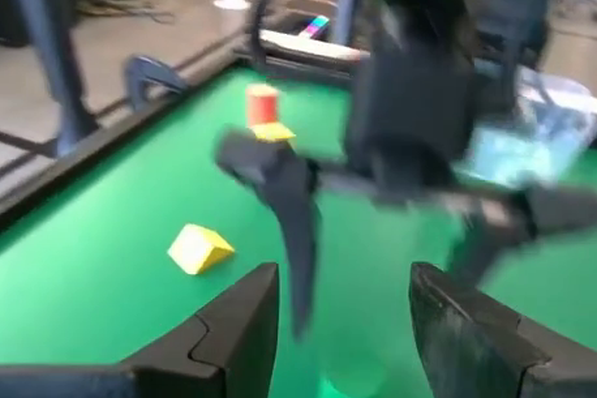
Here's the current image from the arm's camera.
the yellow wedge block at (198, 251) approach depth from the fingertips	7.8 inches.
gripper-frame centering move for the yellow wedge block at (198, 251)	Left 3.8 inches, down 3.4 inches.
